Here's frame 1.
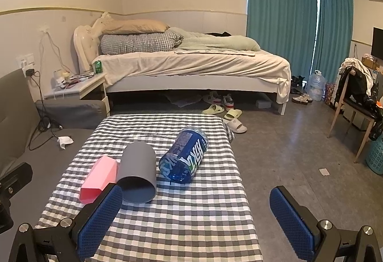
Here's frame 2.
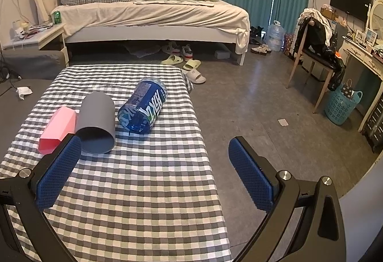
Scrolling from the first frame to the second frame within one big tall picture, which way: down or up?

down

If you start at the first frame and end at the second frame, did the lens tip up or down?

down

